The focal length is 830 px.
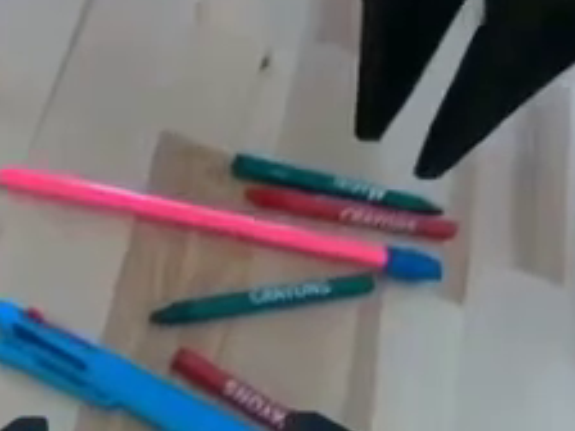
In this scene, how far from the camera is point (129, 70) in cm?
32.6

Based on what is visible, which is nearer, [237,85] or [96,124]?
[96,124]

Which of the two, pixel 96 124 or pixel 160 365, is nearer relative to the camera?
pixel 160 365

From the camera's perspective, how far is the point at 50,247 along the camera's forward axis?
0.911ft

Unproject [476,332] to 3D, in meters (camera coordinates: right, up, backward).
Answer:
(0.070, -0.046, -0.341)

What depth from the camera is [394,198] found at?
347 millimetres

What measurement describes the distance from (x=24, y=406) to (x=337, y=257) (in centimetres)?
13.2

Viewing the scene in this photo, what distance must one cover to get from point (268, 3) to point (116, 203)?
0.13 meters

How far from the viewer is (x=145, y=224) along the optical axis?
298 mm

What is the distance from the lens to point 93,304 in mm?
276

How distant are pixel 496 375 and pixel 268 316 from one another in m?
0.09

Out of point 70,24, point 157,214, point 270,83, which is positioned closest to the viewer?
point 157,214

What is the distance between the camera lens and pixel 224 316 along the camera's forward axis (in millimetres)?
293

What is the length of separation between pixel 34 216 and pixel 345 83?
0.496 feet

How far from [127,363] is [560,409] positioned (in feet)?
0.57

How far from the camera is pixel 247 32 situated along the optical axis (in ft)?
1.18

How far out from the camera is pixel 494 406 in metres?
0.33

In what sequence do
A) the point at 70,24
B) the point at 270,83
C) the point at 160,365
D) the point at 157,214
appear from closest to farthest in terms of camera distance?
the point at 160,365 → the point at 157,214 → the point at 70,24 → the point at 270,83

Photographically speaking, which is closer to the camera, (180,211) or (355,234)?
(180,211)

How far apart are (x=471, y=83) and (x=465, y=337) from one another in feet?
0.35

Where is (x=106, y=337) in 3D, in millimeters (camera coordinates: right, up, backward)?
(-60, -41, -272)

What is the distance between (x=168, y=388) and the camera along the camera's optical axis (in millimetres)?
264

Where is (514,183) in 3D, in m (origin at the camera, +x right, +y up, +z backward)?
(0.093, 0.012, -0.386)
